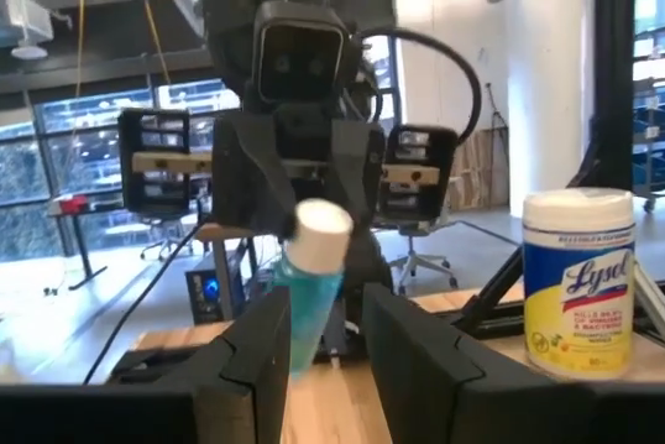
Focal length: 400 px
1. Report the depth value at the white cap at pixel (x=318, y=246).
14.8 centimeters.
